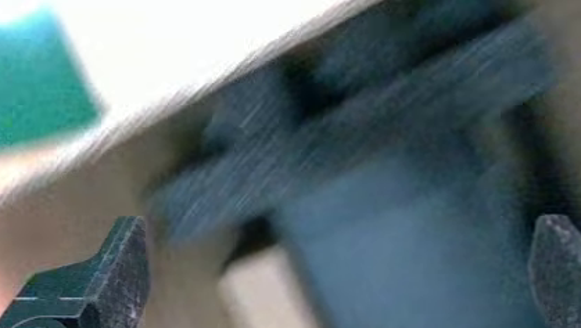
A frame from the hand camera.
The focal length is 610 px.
(1) How far does the camera sit from the spot at <466, 244> in m?
Solution: 0.434 metres
(2) Give me the range from the camera to the spot at <271, 313>. Measure in m.
Solution: 0.447 metres
(3) Along the viewing direction, how far away is the spot at <106, 24> in m?
Solution: 0.432 metres
(4) how about the spot at <33, 126>, is it farther than 0.3 metres from the camera
Write 1 for yes and 0 for no.
Solution: 1
(5) The spot at <85, 122>: more than 0.72 metres from the lens or not? Write 1 for yes and 0 for no.
Solution: 0
(6) What's the camera's distance to the spot at <323, 321> in m?
Solution: 0.464 metres
(7) Can you tell how far the spot at <418, 195> is from the camera in m?
Solution: 0.427 metres
